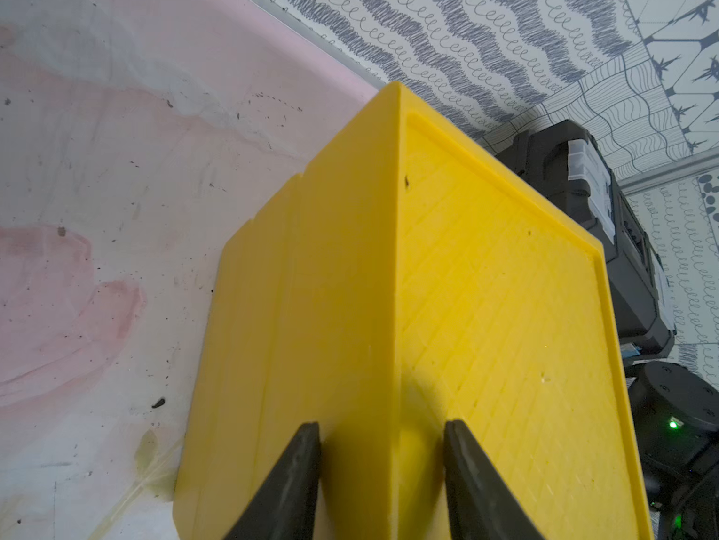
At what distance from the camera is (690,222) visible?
59.3 centimetres

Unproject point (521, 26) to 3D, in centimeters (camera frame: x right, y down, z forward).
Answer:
(19.9, -27.9, 36.6)

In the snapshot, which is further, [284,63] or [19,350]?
[284,63]

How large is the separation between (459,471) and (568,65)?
1.705 feet

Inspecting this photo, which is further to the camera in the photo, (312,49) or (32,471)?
(312,49)

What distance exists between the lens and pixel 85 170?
0.240 metres

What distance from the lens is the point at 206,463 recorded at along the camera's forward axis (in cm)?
18.6

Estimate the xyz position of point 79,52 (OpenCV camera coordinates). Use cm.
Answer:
(-21.2, -15.5, 25.2)

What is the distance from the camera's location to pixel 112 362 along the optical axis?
22.7 centimetres

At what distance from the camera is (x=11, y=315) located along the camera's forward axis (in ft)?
0.678

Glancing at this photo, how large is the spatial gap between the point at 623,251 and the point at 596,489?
0.384 meters

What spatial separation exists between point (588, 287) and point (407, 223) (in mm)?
142

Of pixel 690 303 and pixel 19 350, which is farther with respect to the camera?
pixel 690 303

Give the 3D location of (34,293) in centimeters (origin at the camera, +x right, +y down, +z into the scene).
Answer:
(-20.3, 1.3, 21.4)

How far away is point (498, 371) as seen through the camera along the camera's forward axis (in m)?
0.118

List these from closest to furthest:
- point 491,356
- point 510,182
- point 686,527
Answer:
point 491,356
point 510,182
point 686,527

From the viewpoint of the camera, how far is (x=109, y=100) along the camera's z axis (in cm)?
25.7

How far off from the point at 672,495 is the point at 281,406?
0.324m

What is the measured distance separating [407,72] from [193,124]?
29.7 cm

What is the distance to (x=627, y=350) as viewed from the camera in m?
0.495

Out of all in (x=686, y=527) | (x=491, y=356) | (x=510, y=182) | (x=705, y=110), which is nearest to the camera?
(x=491, y=356)

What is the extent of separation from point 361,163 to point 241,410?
0.401 ft

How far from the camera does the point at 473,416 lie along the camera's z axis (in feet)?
0.345
